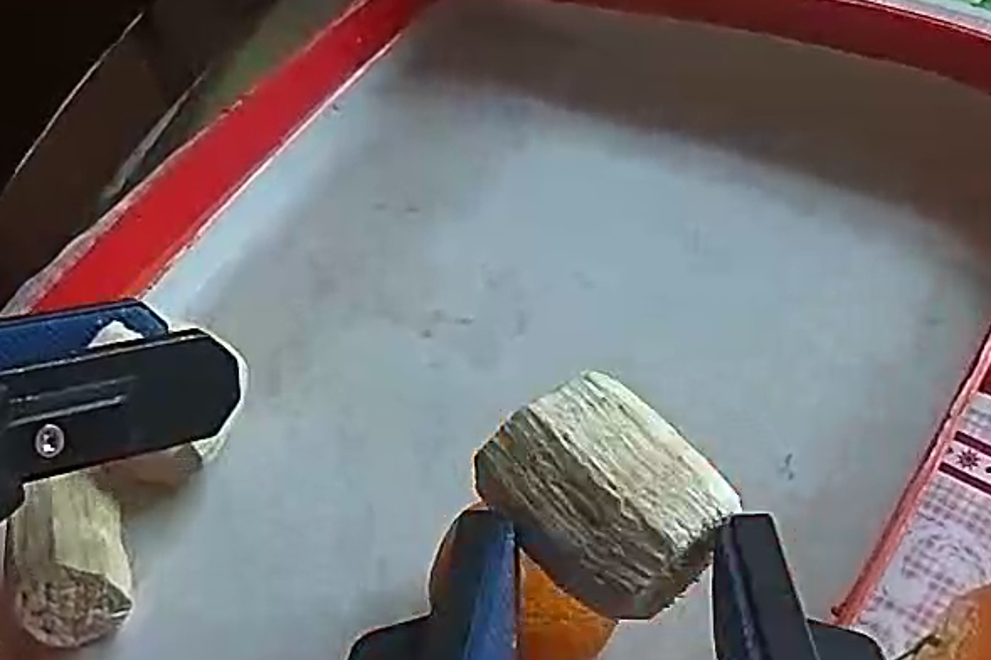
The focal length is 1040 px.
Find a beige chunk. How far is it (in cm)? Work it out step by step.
Position in the image: (623, 510)
Opposite edges: (520, 409), (692, 582)
Span in pixels = √((692 - 520)² + (582 - 409)²) = 244 px
Actual span ≈ 2.9 cm
Depth = focal length · actual span / span in pixels = 1040 · 2.9 / 244 = 12.4 cm
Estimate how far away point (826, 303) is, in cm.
22.2
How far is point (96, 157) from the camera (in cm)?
39.9
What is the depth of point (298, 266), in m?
0.268
